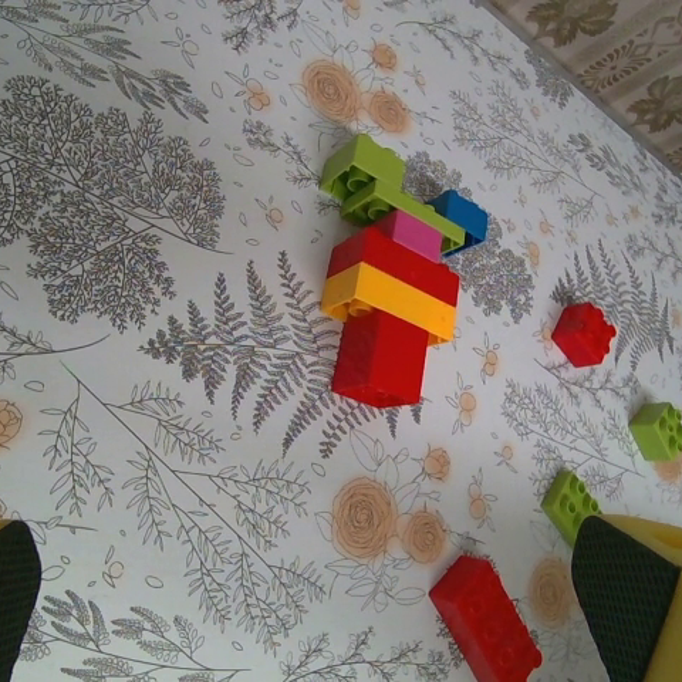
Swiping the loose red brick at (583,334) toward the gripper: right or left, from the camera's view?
left

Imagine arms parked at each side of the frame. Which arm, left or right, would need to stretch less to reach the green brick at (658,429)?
right

